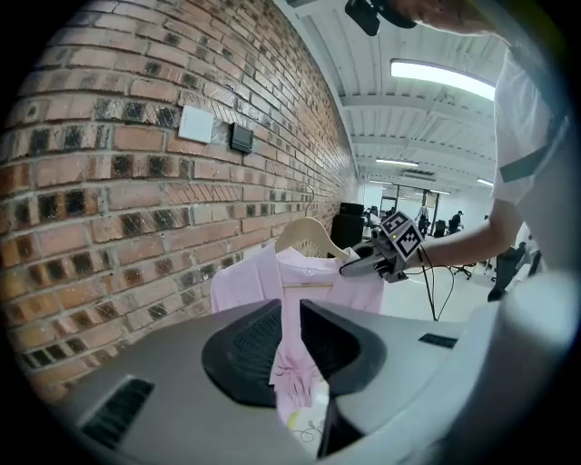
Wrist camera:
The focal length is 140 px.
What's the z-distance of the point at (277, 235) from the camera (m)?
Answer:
Approximately 0.744 m
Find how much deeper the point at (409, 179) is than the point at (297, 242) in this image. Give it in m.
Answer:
Approximately 3.017 m
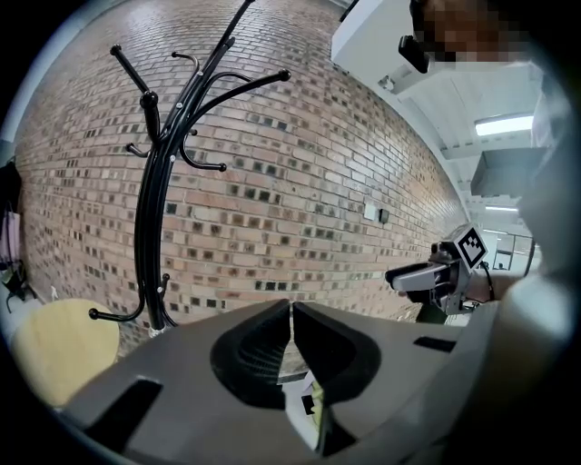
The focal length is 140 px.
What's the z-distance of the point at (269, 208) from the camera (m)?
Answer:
Approximately 0.638 m
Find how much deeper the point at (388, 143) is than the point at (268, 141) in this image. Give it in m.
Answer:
Approximately 0.261 m
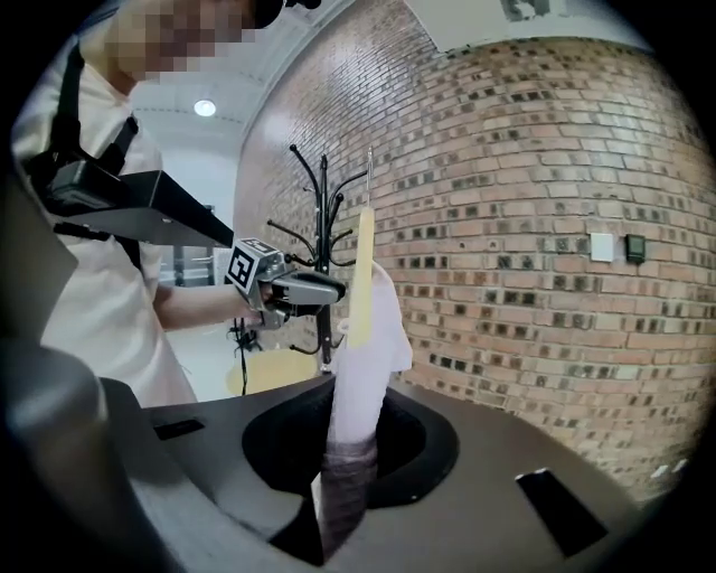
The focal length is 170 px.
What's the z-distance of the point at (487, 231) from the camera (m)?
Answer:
Approximately 0.518 m
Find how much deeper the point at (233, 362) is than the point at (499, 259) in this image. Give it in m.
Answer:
Approximately 1.844 m
